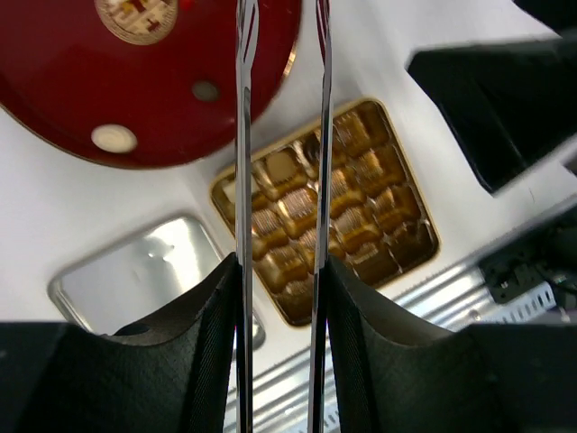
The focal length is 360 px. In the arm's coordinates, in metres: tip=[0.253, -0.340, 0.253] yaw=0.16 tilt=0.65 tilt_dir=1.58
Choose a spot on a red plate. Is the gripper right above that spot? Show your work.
Red plate: pixel (145, 67)
Where the gripper would land: (259, 188)
Gap right in the image ≈ -0.106 m
Gap up in the image ≈ 0.116 m
Image right, in the arm's axes = (cos(yaw), sin(yaw)) = (cos(0.16), sin(0.16)) = (0.987, 0.159)
Image up, in the arm's axes = (-sin(yaw), cos(yaw)) = (-0.159, 0.987)
Move = gap right * image right + gap up * image up = -0.106 * (0.987, 0.159) + 0.116 * (-0.159, 0.987) = (-0.123, 0.098) m
Target = tip + move = (0.253, -0.340) + (-0.123, 0.098) = (0.130, -0.242) m
Length of the move = sqrt((-0.123)^2 + 0.098^2) = 0.157 m
Lined up (within 0.02 m)? 0.157 >= 0.02, so no
